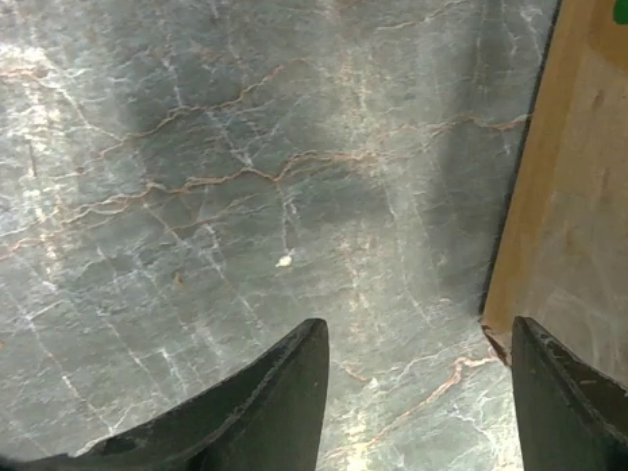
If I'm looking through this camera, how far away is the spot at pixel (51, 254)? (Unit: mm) roughly 169 mm
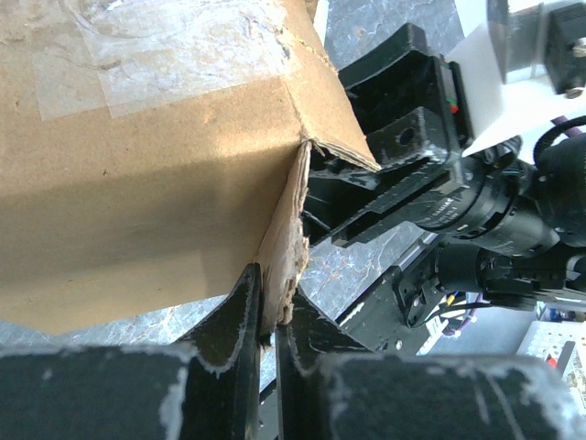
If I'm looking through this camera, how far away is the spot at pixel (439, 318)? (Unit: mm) roughly 549 mm
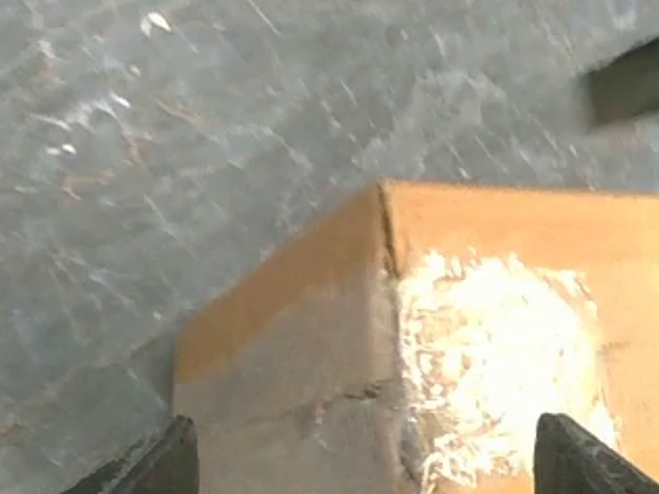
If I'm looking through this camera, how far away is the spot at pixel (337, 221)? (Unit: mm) roughly 225 mm
